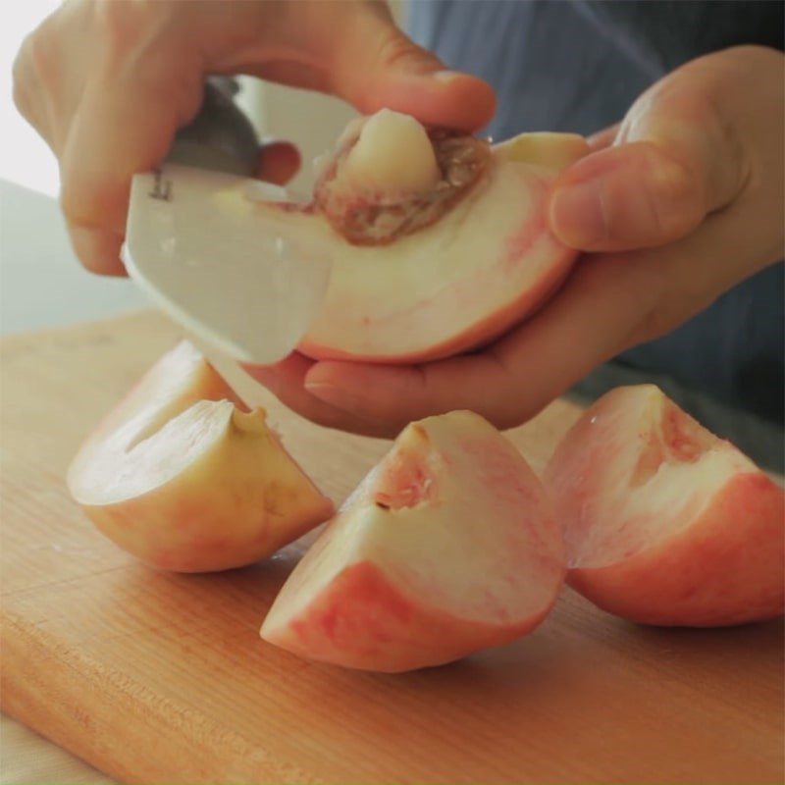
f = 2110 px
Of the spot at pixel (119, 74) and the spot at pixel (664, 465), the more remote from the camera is the spot at pixel (119, 74).
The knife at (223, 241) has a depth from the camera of forty-four centimetres.
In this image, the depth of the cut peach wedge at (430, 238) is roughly forty-seven centimetres.
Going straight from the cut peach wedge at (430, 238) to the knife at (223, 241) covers five centimetres.
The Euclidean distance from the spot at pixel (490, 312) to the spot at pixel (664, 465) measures six centimetres.
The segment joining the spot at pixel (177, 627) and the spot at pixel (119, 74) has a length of fourteen centimetres.
